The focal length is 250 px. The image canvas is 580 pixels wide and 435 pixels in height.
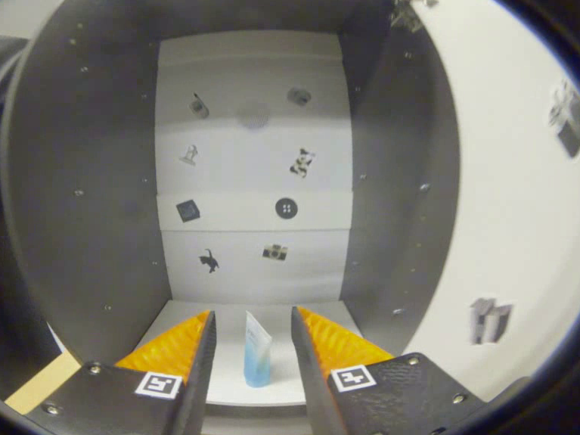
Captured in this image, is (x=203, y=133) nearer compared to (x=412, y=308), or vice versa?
(x=412, y=308)

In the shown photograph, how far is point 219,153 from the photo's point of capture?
427 millimetres

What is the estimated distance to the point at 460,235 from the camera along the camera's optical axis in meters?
0.175

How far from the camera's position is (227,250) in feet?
1.504

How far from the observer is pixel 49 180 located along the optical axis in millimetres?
152

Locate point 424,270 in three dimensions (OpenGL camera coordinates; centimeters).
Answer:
(14.2, -6.2, -22.6)

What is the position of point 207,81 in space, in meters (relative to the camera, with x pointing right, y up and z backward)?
(-0.149, 0.306, -0.395)

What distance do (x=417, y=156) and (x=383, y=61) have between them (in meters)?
0.167

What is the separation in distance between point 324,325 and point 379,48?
14.79 inches

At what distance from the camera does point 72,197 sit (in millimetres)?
190

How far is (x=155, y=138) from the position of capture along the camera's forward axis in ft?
1.321

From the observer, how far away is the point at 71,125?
0.172 meters

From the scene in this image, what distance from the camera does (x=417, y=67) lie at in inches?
7.52

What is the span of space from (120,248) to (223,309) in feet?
0.790

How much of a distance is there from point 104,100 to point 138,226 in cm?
23.6

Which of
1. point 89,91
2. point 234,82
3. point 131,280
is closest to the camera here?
point 89,91

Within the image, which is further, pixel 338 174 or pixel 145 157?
pixel 338 174

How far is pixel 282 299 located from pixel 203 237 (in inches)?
8.49

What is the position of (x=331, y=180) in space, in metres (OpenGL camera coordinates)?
(0.079, 0.079, -0.456)

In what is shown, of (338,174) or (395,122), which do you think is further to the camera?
(338,174)

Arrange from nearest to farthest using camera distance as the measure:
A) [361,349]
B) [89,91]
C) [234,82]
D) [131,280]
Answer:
1. [361,349]
2. [89,91]
3. [131,280]
4. [234,82]

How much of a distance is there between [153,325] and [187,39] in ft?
2.186

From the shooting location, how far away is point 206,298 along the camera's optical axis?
0.471m
